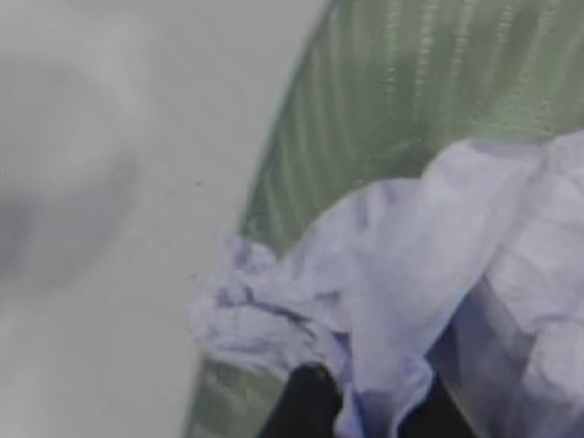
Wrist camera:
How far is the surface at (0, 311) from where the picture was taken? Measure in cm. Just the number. 27.7
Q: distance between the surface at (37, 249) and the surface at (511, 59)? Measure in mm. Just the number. 153
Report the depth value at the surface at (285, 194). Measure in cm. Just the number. 22.0
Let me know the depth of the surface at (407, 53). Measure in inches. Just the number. 9.8
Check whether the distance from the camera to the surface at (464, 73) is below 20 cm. no
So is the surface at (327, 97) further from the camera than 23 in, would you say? no
